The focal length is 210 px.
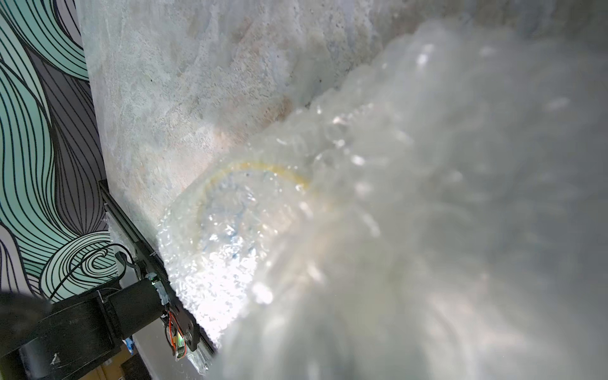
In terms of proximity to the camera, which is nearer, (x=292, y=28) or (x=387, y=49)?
(x=387, y=49)

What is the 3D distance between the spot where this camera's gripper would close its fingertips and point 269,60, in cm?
13.2

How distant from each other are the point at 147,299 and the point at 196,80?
1.019 ft

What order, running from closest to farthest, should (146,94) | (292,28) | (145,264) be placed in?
(292,28) → (146,94) → (145,264)

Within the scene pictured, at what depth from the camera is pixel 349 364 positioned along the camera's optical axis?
0.06 metres

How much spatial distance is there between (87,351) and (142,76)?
31.7 cm

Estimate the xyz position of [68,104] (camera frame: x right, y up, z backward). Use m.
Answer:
(-0.451, 0.147, -0.400)

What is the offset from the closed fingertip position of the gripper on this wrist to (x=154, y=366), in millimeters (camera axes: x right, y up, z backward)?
(-385, -365, -436)

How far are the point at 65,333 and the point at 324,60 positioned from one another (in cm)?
39.9

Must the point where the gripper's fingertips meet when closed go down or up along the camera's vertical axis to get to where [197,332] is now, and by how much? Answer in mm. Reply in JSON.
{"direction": "down", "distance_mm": 137}

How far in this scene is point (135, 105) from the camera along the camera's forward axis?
266mm

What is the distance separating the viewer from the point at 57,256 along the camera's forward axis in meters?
0.48

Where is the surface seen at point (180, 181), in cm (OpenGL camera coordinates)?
(-14.2, 0.7, -23.7)

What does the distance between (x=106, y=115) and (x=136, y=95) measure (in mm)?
152

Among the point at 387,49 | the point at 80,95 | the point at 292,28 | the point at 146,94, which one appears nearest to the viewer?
the point at 387,49

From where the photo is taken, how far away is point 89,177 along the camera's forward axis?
1.535ft

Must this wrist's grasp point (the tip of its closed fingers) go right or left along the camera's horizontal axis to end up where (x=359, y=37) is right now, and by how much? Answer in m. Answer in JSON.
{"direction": "right", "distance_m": 0.024}

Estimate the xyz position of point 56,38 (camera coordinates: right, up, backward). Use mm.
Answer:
(-422, 233, -356)

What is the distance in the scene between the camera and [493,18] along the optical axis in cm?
7.5

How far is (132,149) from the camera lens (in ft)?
1.01

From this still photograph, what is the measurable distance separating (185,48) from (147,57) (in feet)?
0.26

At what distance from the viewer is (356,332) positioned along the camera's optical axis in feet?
0.23

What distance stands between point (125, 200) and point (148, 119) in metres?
0.22

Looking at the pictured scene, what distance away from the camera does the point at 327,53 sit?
0.11 metres

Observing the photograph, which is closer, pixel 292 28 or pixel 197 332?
pixel 292 28

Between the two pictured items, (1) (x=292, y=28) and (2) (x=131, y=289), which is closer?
(1) (x=292, y=28)

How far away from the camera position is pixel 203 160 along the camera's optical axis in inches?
7.74
